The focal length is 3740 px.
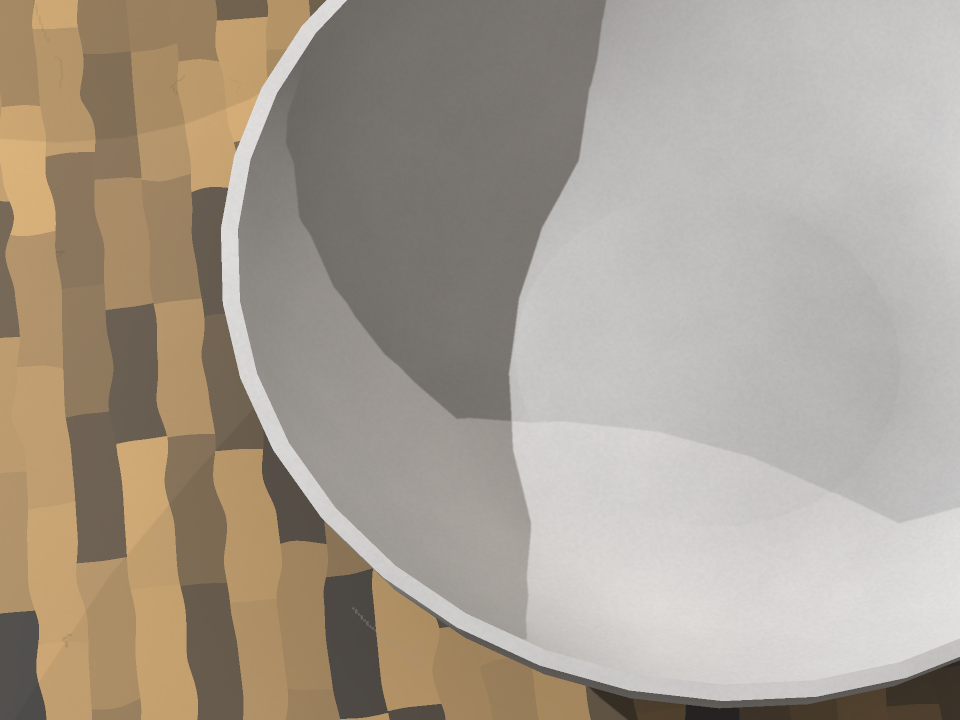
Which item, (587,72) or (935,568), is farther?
(587,72)

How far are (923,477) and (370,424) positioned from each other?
0.101 metres

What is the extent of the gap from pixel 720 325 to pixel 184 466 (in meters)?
0.102

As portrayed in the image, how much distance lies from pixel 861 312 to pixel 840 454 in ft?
0.100

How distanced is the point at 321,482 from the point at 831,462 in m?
0.098

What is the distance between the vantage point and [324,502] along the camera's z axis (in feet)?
2.065

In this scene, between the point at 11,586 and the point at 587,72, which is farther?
the point at 587,72

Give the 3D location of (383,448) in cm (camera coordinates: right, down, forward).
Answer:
(-1.7, 1.6, 66.7)

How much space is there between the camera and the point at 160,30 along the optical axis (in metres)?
0.730

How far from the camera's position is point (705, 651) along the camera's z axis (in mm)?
647

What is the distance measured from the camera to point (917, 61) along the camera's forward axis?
27.81 inches

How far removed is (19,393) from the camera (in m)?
0.688

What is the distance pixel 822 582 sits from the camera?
0.664m

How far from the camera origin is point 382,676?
660 millimetres

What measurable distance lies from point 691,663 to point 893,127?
0.124 m

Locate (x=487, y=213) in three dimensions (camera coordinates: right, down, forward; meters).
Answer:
(0.001, -0.028, 0.703)

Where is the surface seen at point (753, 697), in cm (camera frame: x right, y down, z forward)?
(4.5, 5.5, 61.2)

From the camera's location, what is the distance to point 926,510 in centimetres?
67.2

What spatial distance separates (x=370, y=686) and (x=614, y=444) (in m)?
0.064

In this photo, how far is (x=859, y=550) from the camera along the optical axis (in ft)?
2.194
